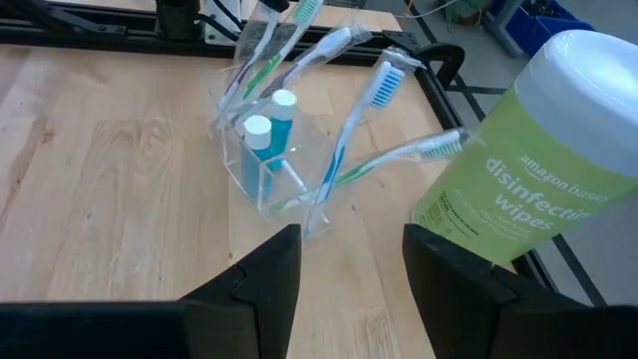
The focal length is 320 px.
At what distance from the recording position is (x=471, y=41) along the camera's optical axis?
2569mm

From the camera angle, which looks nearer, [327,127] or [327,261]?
[327,261]

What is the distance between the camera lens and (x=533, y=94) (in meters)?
0.20

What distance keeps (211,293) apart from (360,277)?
265 millimetres

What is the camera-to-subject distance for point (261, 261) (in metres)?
0.07

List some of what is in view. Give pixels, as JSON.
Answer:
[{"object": "clear cup", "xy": [269, 171]}]

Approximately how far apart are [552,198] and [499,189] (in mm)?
32

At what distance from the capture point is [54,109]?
354 mm

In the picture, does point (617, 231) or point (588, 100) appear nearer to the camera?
point (588, 100)

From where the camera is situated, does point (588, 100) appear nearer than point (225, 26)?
Yes

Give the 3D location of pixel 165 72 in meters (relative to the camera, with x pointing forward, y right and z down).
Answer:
(0.423, -0.204, -0.144)

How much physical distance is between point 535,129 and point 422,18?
2.85m

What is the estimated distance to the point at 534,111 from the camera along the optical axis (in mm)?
199

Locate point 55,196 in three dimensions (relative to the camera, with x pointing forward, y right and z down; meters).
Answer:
(0.297, -0.248, 0.015)

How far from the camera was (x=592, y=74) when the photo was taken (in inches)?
7.16

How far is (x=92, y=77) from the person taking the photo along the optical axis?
392 millimetres

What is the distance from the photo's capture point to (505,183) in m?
0.23

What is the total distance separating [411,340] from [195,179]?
0.26 metres
